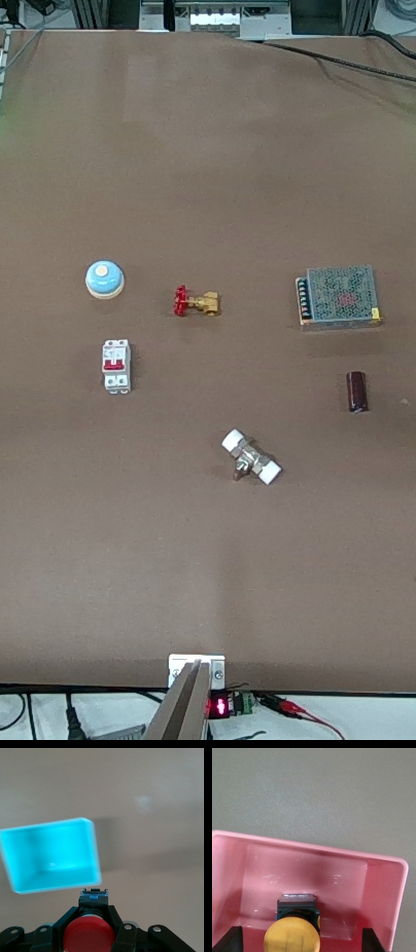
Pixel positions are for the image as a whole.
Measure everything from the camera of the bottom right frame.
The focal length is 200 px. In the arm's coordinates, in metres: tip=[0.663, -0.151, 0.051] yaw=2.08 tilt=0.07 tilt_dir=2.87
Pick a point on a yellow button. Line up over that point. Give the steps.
Yellow button: at (292, 945)
Spot straight below the gripper: (304, 932)
Gap right in the image ≈ -0.008 m
Gap up in the image ≈ 0.002 m
Image right, in the arm's axes = (cos(yaw), sin(yaw)) = (cos(2.08), sin(2.08)) = (-0.487, 0.873)
Image up, in the arm's axes = (-sin(yaw), cos(yaw)) = (-0.873, -0.487)
Move = gap right × image right + gap up × image up = -0.008 × (-0.487, 0.873) + 0.002 × (-0.873, -0.487) = (0.002, -0.008) m
Goal = tip + move = (0.663, -0.151) + (0.002, -0.008) = (0.665, -0.159) m
Length of the move = √(0.002² + (-0.008)²) = 0.008 m
Lined up before the move (within 0.02 m)? 0.008 < 0.02, so yes
